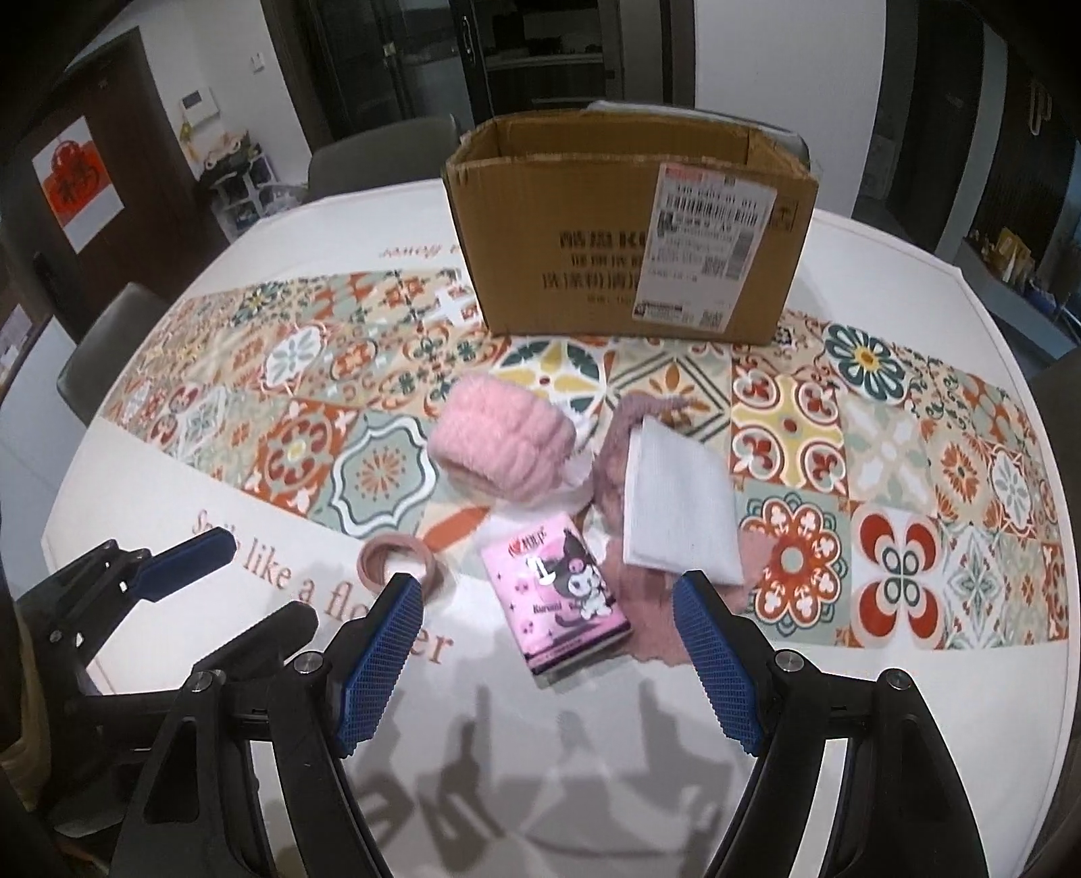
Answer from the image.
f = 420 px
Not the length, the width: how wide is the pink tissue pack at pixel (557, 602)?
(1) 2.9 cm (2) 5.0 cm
2

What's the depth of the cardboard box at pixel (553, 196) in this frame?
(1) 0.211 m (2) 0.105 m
1

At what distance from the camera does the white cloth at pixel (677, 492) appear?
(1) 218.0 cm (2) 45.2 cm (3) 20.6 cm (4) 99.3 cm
3

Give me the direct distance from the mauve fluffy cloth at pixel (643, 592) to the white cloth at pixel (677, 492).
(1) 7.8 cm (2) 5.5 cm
2

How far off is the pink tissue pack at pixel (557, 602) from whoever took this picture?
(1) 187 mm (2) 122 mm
1

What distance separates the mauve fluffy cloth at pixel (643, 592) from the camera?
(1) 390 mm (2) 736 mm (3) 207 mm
3

